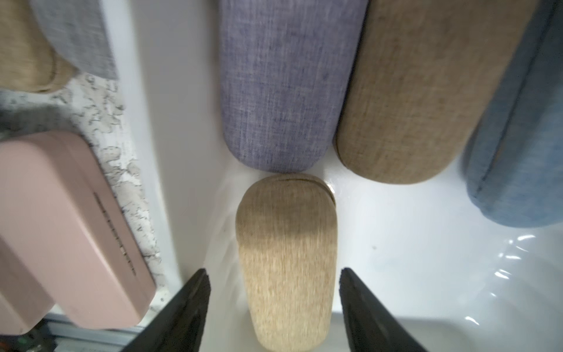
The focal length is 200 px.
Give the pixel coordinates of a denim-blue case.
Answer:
(517,137)

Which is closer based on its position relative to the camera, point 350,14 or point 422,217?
point 350,14

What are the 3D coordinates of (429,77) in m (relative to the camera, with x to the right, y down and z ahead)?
(0.064, -0.037, 0.082)

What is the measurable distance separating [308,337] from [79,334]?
0.28 meters

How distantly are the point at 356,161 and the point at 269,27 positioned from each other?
0.231 ft

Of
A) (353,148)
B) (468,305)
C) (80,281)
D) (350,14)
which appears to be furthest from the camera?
(468,305)

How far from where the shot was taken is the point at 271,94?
3.51 inches

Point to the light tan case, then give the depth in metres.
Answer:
(286, 259), 0.120 metres

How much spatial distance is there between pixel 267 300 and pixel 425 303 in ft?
0.49

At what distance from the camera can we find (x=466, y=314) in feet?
0.58

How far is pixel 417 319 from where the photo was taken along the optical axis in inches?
7.33

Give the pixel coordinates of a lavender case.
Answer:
(283, 85)

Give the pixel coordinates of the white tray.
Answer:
(158, 152)

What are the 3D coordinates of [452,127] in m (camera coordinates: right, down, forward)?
(0.080, -0.019, 0.088)

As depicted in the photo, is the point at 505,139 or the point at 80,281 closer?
the point at 505,139

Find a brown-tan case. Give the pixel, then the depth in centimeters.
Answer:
(426, 91), 8.4 centimeters

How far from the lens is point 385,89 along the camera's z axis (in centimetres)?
8.7

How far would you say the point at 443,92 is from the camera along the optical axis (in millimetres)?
83

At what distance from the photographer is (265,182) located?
113mm

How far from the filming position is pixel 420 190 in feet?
0.46

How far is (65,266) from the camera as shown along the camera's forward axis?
147 mm

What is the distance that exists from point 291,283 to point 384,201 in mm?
86
